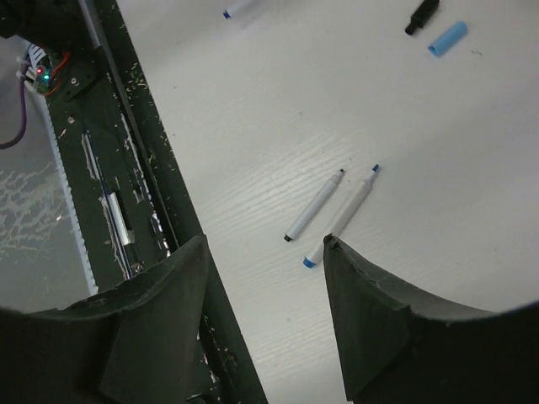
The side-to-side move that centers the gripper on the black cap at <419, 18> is 13.6 cm right.
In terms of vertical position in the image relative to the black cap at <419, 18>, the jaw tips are further down.
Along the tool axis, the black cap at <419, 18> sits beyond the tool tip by 22.7 cm.
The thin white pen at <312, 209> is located 16.4 cm from the end effector's fingertips.
